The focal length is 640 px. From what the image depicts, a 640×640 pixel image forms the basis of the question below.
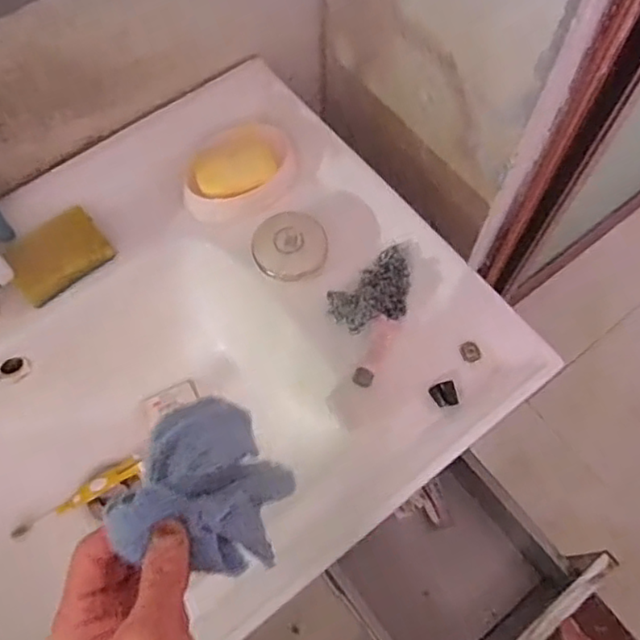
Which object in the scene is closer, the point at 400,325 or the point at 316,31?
the point at 400,325

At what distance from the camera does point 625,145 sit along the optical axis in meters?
1.615

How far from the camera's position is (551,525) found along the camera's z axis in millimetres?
1212

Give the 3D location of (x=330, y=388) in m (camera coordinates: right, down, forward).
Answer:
(0.010, 0.063, 0.580)

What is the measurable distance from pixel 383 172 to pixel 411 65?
0.168 meters

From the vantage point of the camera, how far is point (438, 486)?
0.752m

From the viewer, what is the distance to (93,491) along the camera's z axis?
65.8 centimetres

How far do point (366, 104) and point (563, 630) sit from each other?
1.949ft

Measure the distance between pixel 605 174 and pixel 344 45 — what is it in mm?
1205

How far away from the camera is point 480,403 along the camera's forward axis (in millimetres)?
574

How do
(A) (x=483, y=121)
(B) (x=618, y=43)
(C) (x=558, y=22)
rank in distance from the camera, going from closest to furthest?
(C) (x=558, y=22) → (B) (x=618, y=43) → (A) (x=483, y=121)

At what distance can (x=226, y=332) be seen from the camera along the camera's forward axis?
67.3 cm

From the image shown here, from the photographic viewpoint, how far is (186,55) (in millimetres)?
656

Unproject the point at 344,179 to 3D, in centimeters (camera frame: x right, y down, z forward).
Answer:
(2.6, -14.7, 66.6)

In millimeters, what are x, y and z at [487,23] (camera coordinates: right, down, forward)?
(136, -242, 520)

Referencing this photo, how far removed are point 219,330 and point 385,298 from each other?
18.6cm

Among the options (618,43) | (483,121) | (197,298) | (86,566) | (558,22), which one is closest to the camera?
(86,566)

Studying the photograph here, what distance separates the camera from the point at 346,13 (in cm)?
67.1

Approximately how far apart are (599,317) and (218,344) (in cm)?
107.3

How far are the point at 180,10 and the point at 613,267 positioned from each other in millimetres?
1150

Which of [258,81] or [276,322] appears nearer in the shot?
[276,322]

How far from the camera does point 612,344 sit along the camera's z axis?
133.3 centimetres

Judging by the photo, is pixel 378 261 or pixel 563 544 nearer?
pixel 378 261
